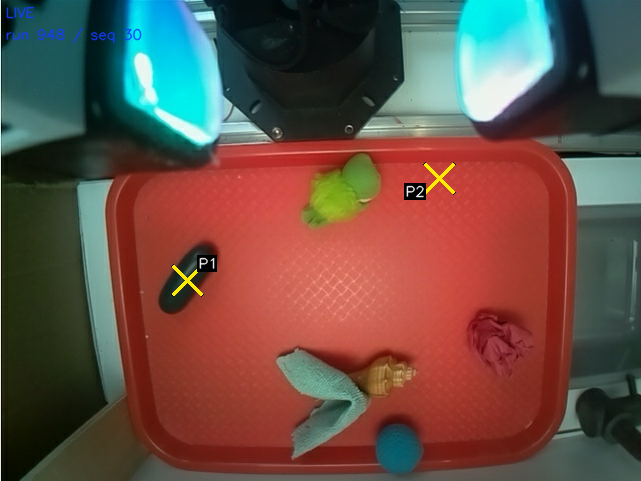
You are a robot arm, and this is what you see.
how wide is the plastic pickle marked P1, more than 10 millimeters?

yep

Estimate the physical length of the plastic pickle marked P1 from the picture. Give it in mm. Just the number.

70

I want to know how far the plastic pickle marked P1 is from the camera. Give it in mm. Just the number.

276

